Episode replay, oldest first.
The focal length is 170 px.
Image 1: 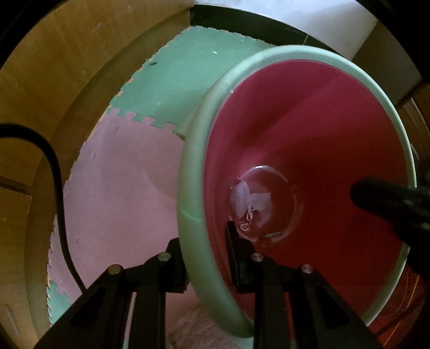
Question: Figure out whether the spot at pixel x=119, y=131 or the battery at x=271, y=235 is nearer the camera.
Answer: battery at x=271, y=235

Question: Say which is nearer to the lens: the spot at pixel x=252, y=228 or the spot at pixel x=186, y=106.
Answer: spot at pixel x=252, y=228

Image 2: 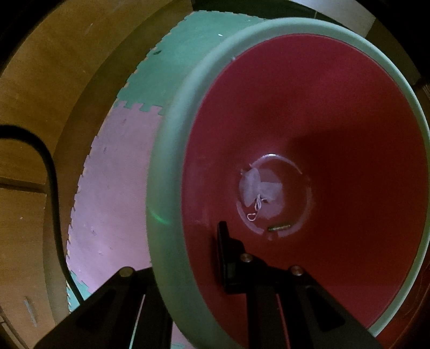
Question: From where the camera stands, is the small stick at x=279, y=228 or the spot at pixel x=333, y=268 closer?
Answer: spot at pixel x=333, y=268

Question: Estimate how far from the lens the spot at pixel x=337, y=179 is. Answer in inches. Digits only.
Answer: 7.6

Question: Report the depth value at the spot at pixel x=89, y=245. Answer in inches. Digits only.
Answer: 13.2

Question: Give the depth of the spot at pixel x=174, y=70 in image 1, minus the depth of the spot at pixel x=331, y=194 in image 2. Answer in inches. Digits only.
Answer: 7.2

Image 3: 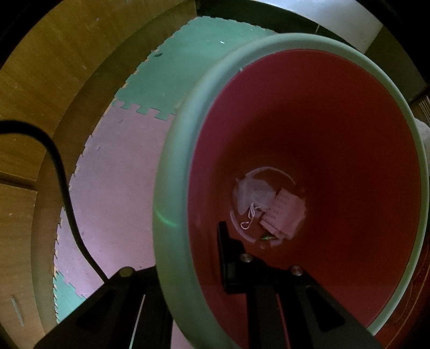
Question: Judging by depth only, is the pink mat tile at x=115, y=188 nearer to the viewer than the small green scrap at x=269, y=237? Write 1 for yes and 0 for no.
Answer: 0

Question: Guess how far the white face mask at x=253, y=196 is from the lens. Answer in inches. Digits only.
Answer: 10.6

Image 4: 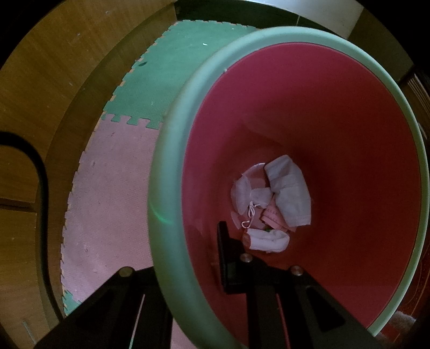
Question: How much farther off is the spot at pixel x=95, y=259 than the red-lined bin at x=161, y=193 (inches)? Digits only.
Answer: 9.2

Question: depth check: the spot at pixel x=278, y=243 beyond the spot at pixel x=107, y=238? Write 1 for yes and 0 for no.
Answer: 0

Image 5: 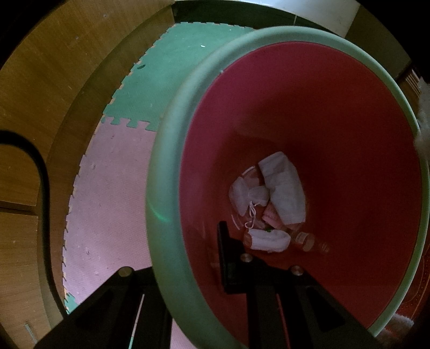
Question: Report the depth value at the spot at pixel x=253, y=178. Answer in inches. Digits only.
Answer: 8.1

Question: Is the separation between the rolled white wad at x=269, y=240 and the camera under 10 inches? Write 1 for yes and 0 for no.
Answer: 1

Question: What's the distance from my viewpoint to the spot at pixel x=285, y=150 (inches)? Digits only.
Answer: 7.8

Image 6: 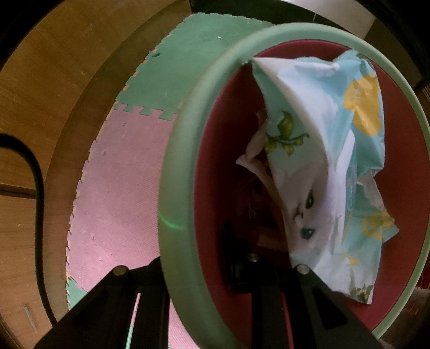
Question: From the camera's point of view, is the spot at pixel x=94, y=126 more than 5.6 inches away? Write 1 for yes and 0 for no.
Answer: 1

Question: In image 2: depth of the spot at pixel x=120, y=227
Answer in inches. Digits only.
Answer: 12.8

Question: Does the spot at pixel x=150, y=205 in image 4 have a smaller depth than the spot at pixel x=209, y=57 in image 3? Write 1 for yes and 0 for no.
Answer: 1

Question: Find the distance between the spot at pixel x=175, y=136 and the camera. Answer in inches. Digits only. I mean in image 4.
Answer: 2.6

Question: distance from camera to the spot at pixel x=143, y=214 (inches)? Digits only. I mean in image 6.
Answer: 12.7

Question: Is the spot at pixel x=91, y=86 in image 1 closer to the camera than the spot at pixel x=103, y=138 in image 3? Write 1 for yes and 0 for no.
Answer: 1

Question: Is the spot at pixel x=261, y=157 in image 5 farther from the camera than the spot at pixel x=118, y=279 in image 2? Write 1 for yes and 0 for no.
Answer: 1

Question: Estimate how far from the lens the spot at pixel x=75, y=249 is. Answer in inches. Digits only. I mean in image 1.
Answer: 11.2

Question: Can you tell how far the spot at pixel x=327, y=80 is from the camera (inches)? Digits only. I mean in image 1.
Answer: 4.7

